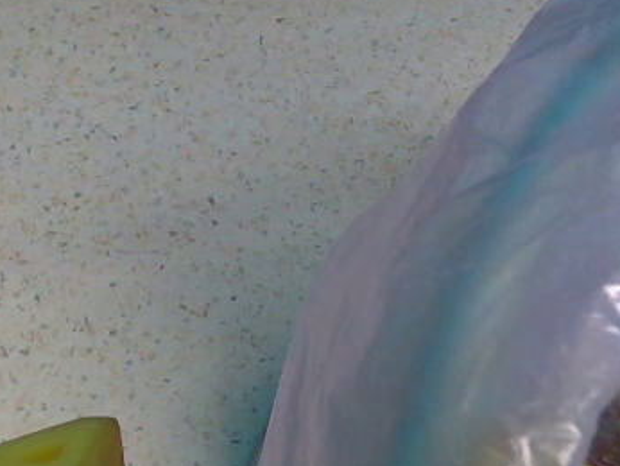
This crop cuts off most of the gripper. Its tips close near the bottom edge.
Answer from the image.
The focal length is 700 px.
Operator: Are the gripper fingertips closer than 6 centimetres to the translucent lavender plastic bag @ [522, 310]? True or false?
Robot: True
